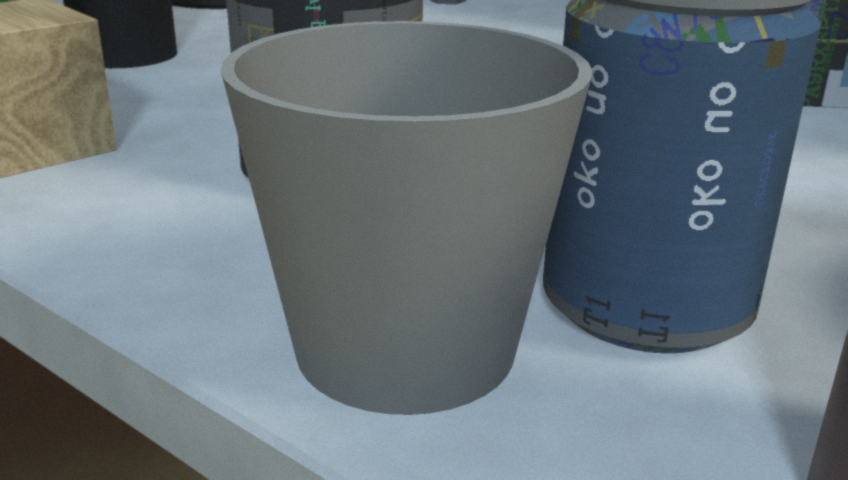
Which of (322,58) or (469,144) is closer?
(469,144)

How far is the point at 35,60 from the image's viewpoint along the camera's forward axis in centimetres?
34.3

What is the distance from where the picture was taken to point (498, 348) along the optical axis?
0.717 feet

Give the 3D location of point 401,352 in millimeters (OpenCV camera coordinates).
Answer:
(-5, 27, 206)

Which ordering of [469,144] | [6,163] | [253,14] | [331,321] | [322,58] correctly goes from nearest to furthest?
[469,144] → [331,321] → [322,58] → [253,14] → [6,163]

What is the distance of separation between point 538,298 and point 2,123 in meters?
0.224

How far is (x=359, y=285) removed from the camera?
7.71 inches

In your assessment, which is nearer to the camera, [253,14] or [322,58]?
[322,58]

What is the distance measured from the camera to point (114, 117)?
1.377 ft

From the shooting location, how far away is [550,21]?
621 millimetres

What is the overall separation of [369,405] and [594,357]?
0.218 ft

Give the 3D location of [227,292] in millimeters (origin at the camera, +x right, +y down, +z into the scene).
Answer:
(-61, 16, 272)

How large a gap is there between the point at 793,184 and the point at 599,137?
172mm

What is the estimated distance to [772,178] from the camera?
0.222m

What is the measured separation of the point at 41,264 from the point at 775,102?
0.228 metres

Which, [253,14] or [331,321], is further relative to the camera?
[253,14]

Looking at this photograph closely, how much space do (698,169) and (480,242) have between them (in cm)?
6.2

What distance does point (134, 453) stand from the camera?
1143 millimetres

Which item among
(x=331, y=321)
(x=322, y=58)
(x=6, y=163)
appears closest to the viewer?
(x=331, y=321)

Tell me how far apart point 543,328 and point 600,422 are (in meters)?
0.044

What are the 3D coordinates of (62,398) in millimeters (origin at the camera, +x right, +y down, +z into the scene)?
(-517, 227, 1245)

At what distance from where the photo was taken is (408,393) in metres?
0.214

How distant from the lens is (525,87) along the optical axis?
235 mm
